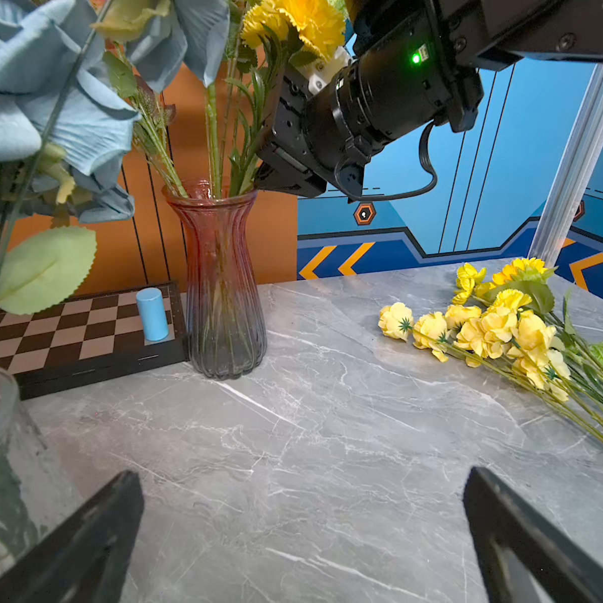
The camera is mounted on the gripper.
1. Relative to the hand, does the small blue cylinder near 150,302 fall on the left or right?
left
2. Sideways, where's the checkered board near 70,346 compared to the fingertips? Give it in inches.
left 11.5 inches
3. Tell me how much farther the gripper must advance to line up with the checkered board near 70,346. Give it in inches.
11.2 inches
4. Advance the TCP 25 inches along its approach direction: would it remain short of the small blue cylinder near 150,302?
no
